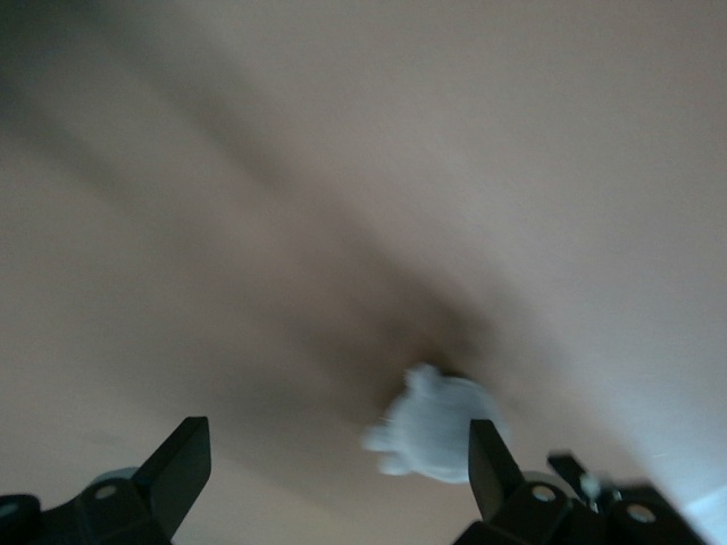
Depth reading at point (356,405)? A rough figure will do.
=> about 15 inches
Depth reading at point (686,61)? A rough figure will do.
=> about 11 inches
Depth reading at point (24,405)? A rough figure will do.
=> about 13 inches
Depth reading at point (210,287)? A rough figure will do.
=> about 12 inches
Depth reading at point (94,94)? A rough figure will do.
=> about 9 inches
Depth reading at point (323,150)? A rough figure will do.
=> about 11 inches
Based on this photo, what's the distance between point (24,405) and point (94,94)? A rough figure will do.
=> about 9 inches
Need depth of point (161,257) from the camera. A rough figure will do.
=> about 11 inches
